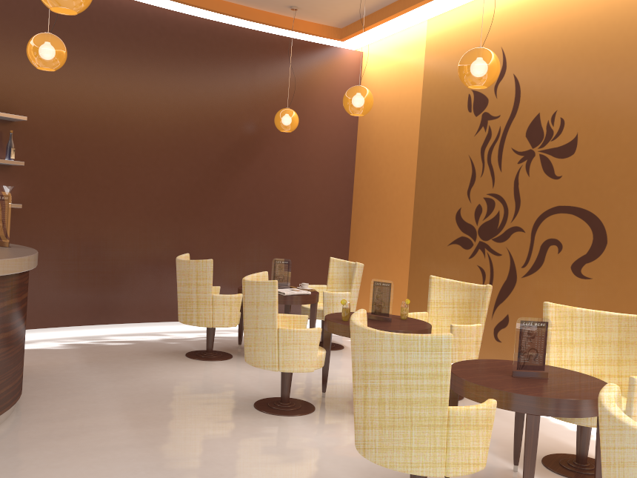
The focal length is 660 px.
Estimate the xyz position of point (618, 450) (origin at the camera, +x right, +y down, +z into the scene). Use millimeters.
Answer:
(844, 596, 1862)

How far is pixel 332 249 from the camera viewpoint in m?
9.00

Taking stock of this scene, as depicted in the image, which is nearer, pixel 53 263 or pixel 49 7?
pixel 49 7

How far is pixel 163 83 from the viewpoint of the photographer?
7.69 m

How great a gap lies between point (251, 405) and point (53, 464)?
1.70 metres

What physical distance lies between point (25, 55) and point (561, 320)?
5.65 meters

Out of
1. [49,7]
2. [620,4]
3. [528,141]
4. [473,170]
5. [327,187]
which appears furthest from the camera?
[327,187]

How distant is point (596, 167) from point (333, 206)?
4.15 m

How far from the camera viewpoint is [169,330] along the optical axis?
7905mm

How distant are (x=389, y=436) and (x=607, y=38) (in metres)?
3.96

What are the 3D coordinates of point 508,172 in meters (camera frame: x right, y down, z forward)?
(1.82, -0.64, 6.29)

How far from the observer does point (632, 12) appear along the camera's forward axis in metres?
5.12

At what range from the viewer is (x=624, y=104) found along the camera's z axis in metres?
5.14

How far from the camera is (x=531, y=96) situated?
239 inches

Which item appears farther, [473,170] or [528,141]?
[473,170]

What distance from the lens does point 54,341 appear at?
687 cm

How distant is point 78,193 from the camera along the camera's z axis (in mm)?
7154

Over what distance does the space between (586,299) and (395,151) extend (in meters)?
3.42

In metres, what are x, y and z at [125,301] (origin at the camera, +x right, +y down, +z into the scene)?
(-2.24, 0.73, 7.60)

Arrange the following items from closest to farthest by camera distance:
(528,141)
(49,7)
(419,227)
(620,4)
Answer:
(49,7) < (620,4) < (528,141) < (419,227)

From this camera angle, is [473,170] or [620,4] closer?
[620,4]

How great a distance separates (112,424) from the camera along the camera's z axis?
443 centimetres

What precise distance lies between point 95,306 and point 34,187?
1.48m
